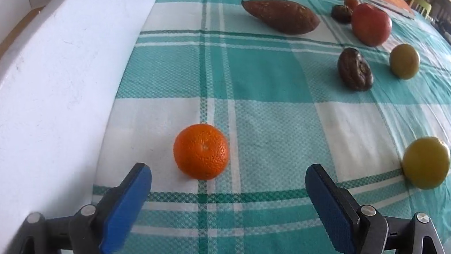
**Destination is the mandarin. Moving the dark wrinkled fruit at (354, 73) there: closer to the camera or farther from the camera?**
closer

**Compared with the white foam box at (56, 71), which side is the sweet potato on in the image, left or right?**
right

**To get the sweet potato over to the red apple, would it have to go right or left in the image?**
right

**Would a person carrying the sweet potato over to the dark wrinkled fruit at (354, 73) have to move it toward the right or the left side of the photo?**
right

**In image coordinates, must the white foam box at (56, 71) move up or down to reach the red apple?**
up

